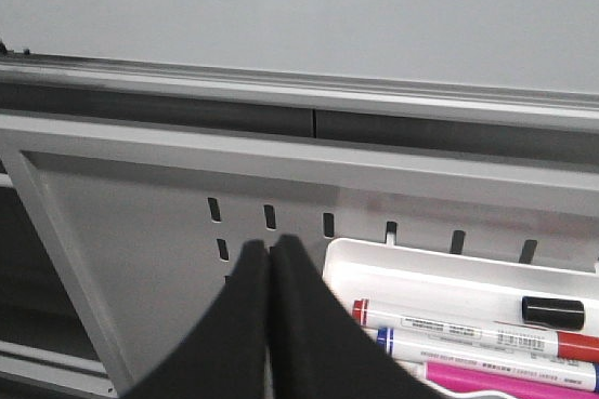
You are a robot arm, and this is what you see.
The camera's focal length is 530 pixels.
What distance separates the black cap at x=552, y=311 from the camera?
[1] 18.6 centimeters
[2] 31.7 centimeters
2
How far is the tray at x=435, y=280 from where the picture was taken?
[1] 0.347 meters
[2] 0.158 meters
1
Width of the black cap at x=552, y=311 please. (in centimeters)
1.7 centimeters.
